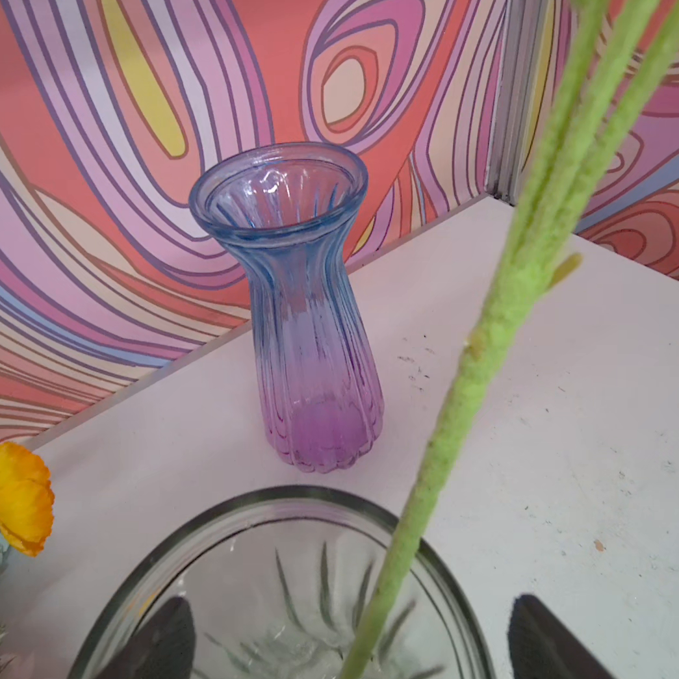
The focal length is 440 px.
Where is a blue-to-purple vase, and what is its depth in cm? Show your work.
Location: (310, 344)
Opposite edges: (275, 144), (298, 467)
Apparent size = √((298 - 275)² + (467 - 144)²) = 324 px
True size ≈ 22.9 cm
Distance from the camera = focal length × true size / apparent size = 440 × 22.9 / 324 = 31.1 cm
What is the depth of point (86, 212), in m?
0.392
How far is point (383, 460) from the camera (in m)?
0.380
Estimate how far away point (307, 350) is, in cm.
29.2
